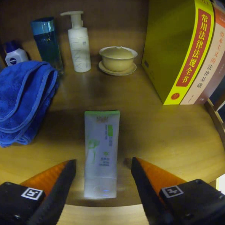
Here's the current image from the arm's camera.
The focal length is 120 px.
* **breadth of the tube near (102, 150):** 4.1 centimeters
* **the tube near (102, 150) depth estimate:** 15.2 centimeters
